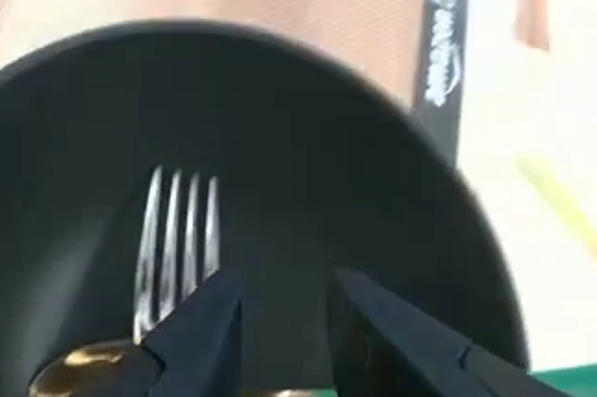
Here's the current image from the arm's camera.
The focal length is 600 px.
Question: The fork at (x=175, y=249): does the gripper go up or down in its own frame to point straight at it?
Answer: down

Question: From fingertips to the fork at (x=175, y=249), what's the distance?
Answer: 7.5 cm

